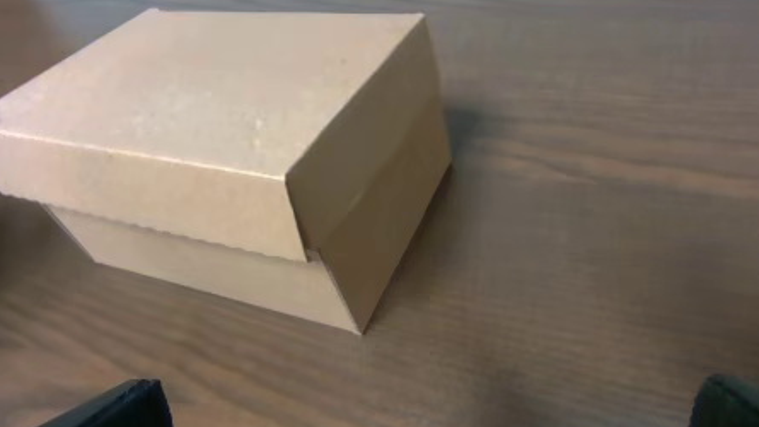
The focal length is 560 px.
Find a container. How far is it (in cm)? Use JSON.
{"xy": [208, 134], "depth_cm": 22.3}
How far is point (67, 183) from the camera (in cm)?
25.3
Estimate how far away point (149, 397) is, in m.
0.09
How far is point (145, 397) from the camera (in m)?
0.09
